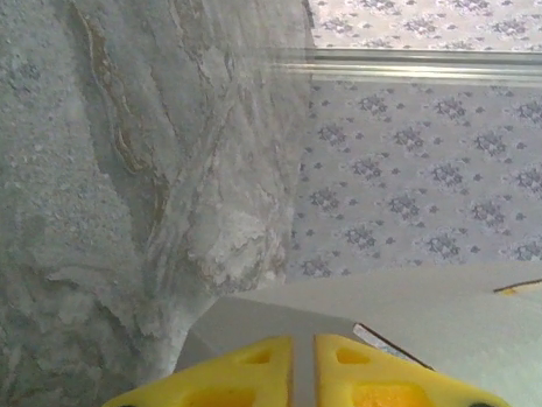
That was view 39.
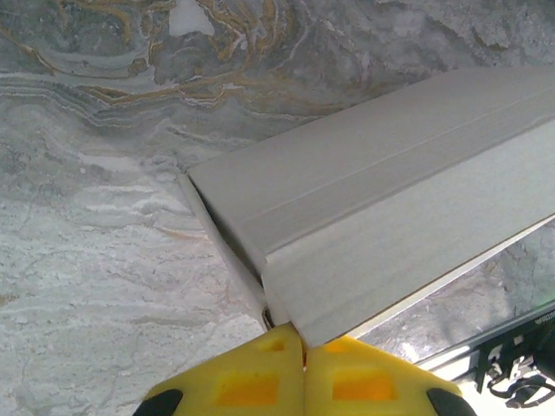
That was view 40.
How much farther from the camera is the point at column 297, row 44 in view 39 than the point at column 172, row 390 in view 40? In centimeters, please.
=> 54.4
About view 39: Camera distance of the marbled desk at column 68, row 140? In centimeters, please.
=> 20.5
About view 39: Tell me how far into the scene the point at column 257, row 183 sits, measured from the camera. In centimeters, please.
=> 48.4
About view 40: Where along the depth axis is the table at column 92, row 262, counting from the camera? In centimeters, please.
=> 21.1
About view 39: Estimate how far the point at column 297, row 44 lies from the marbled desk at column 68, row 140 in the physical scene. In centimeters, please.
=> 46.2
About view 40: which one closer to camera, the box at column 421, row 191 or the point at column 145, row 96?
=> box at column 421, row 191
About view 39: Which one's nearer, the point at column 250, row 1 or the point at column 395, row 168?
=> point at column 250, row 1
